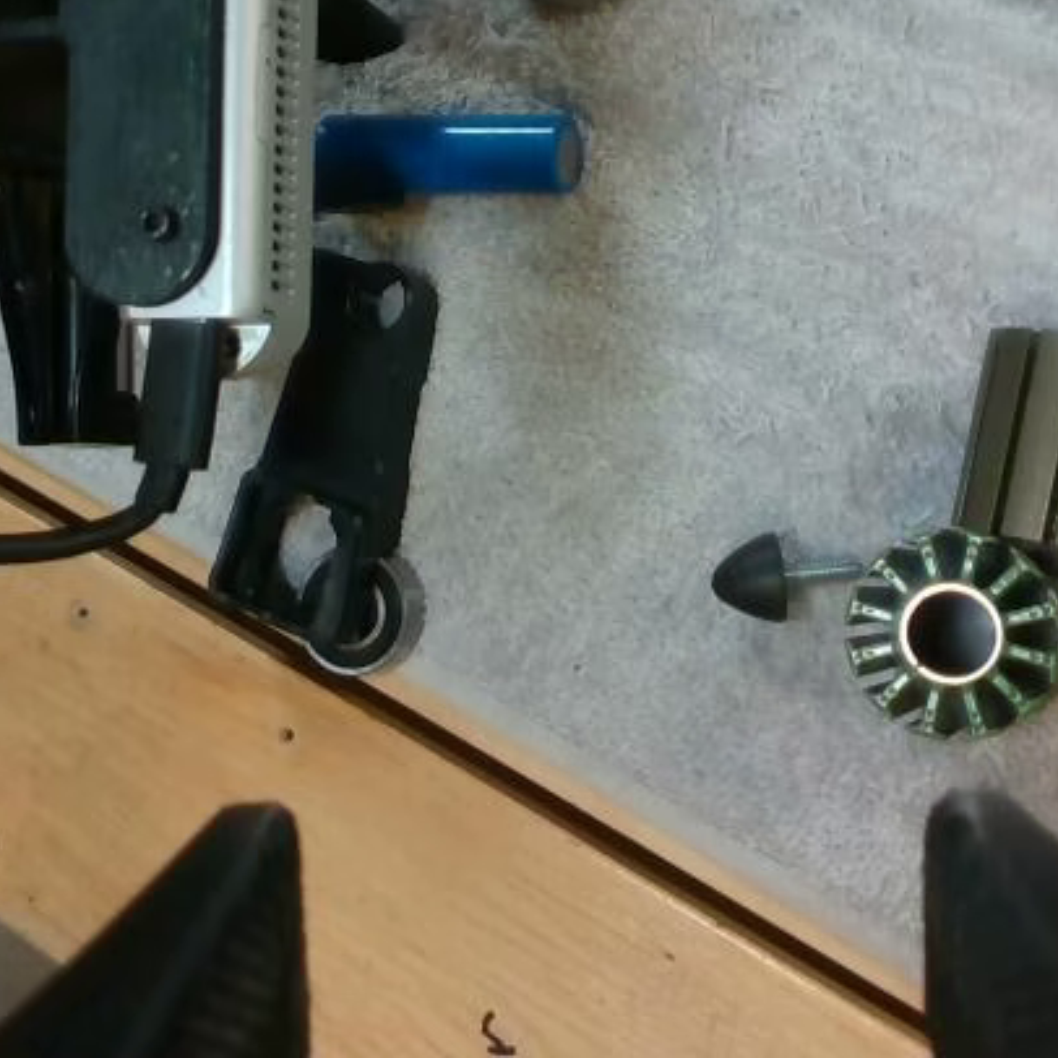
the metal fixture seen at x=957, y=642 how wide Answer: 3.9 cm.
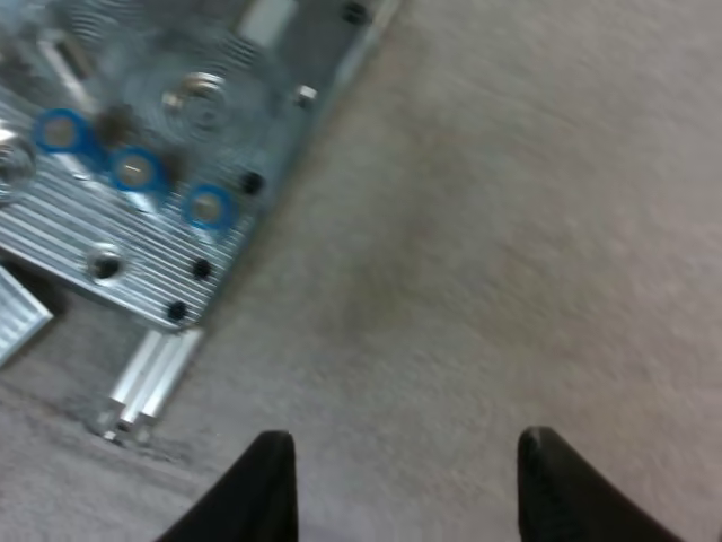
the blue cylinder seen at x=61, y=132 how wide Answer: 1.5 cm.
